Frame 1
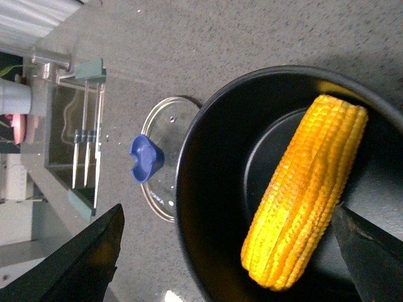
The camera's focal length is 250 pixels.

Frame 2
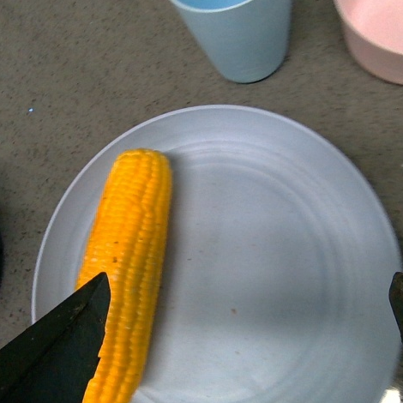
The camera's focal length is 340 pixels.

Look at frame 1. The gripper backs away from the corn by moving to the left.
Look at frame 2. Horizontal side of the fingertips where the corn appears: left
